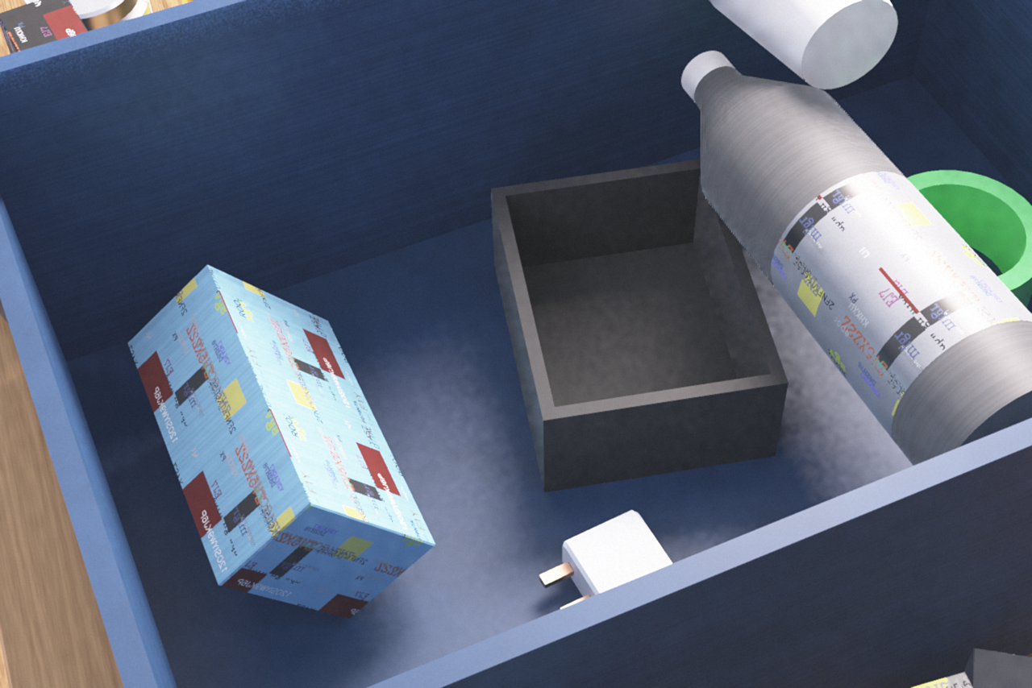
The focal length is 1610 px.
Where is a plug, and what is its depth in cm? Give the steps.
Location: (608, 556)
Edge pixels: (543, 587), (653, 536)
Apparent size = sqrt((653 - 543)**2 + (587 - 536)**2) = 121 px
Actual size ~ 6.2 cm
Depth = focal length * actual size / apparent size = 1610 * 6.2 / 121 = 82.5 cm
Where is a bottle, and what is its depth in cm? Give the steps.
Location: (863, 261)
Edge pixels: (783, 299), (920, 193)
Apparent size = sqrt((920 - 783)**2 + (299 - 193)**2) = 173 px
Actual size ~ 8.6 cm
Depth = focal length * actual size / apparent size = 1610 * 8.6 / 173 = 80.0 cm
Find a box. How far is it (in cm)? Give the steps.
Location: (276, 448)
Edge pixels: (190, 281), (351, 615)
Apparent size = sqrt((351 - 190)**2 + (615 - 281)**2) = 371 px
Actual size ~ 19.2 cm
Depth = focal length * actual size / apparent size = 1610 * 19.2 / 371 = 83.3 cm
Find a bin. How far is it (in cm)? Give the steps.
Location: (634, 327)
Edge pixels: (617, 171), (665, 473)
Apparent size = sqrt((665 - 617)**2 + (473 - 171)**2) = 306 px
Actual size ~ 18.0 cm
Depth = focal length * actual size / apparent size = 1610 * 18.0 / 306 = 94.7 cm
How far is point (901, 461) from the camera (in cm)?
88.6
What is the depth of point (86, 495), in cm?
62.4
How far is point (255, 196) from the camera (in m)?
0.908
